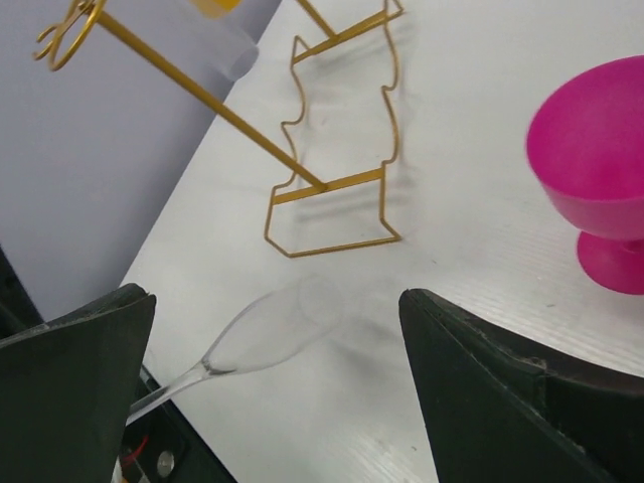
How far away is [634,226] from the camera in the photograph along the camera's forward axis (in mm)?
240

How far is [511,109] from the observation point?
0.451 meters

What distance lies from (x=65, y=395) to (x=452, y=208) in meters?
0.410

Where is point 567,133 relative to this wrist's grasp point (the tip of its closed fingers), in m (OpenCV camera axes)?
(0.160, -0.081, 0.119)

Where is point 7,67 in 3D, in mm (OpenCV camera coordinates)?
(-448, -248, 573)

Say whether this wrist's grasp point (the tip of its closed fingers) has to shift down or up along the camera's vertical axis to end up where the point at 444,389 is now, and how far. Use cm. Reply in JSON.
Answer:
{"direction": "down", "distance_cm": 2.0}

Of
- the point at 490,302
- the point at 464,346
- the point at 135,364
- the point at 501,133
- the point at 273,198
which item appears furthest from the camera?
the point at 273,198

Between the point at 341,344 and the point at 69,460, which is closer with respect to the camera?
the point at 69,460

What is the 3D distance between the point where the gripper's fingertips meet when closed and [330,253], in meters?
0.364

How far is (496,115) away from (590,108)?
20.5cm

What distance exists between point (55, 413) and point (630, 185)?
33.1 cm

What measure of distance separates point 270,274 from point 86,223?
1.270ft

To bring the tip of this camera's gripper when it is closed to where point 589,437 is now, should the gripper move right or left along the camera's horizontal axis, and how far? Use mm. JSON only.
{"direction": "right", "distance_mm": 52}

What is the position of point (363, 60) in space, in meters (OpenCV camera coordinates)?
(0.056, -0.249, 0.603)

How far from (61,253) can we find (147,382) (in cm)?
28.6

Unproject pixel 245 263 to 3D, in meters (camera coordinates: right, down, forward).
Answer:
(-0.106, 0.030, 0.586)

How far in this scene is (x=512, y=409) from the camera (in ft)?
0.266

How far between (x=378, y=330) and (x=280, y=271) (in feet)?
0.523

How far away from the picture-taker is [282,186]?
56.0cm

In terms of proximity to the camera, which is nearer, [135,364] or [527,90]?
[135,364]

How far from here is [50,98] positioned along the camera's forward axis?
62.3cm

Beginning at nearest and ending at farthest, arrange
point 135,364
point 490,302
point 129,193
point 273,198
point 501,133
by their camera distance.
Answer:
point 135,364 < point 490,302 < point 501,133 < point 273,198 < point 129,193

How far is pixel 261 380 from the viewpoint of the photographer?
496 mm

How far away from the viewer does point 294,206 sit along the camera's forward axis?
0.574 m

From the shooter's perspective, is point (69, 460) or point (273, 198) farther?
point (273, 198)

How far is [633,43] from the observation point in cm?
40.9

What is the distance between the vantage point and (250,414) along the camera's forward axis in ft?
1.600
